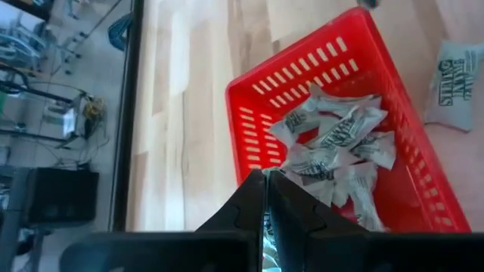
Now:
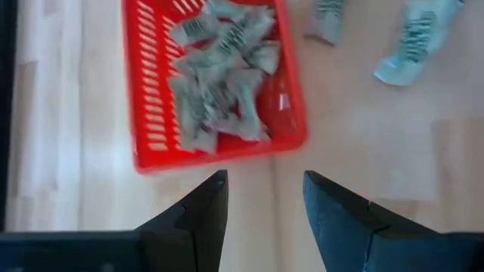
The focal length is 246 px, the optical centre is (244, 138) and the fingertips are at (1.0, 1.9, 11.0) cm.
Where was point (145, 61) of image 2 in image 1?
[249, 162]
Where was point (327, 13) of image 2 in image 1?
[454, 99]
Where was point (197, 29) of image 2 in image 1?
[296, 125]
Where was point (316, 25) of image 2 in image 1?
[442, 112]
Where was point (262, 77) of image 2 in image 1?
[377, 172]
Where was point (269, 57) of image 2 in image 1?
[383, 149]
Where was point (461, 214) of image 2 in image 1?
out of view
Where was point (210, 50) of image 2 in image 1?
[314, 146]
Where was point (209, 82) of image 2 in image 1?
[316, 183]
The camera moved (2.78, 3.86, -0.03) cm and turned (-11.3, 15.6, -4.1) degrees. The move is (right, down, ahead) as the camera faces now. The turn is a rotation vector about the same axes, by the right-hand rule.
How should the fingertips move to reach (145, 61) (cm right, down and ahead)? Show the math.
Match in image 1: (249, 162)
Lens distortion: small
Without the rotation = (249, 162) rotated by (11.3, -15.6, 4.1) degrees = (180, 111)
Parallax in y = 111 - 61 = 50 px
Pixels from centre = 111 - 138 = -27 px
Depth = (focal length × move down - pixels from centre × move ahead) / parallax = (246 × 3.86 - (-27) × (-0.03)) / 50 = (949.56 - 0.81) / 50 = 948.75 / 50 = 19.0 cm
Right of the camera = (x - centre x) × depth / focal length = (145 - 244) × 19.0 / 246 = -7.6 cm
Down from the camera = (y - centre y) × depth / focal length = (61 - 138) × 19.0 / 246 = -5.9 cm
From the fingertips = (right, down, depth) - fingertips = (-7.6, -5.9, 19.0) - (1.0, 1.9, 11.0) = (-8.6, -7.8, 8.0) cm
Would closing now pinch that exact spot? no
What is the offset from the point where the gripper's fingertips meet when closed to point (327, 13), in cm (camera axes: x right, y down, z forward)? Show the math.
Match in image 1: (454, 99)
Lens distortion: small
Without the rotation = (454, 99) rotated by (11.3, -15.6, 4.1) degrees = (367, 69)
Parallax in y = 69 - 13 = 56 px
Pixels from centre = 69 - 138 = -69 px
Depth = (focal length × move down - pixels from centre × move ahead) / parallax = (246 × 3.86 - (-69) × (-0.03)) / 56 = (949.56 - 2.07) / 56 = 947.49 / 56 = 16.9 cm
Right of the camera = (x - centre x) × depth / focal length = (327 - 244) × 16.9 / 246 = 5.7 cm
Down from the camera = (y - centre y) × depth / focal length = (13 - 138) × 16.9 / 246 = -8.6 cm
From the fingertips = (right, down, depth) - fingertips = (5.7, -8.6, 16.9) - (1.0, 1.9, 11.0) = (4.7, -10.5, 5.9) cm
Would closing now pinch that exact spot? no
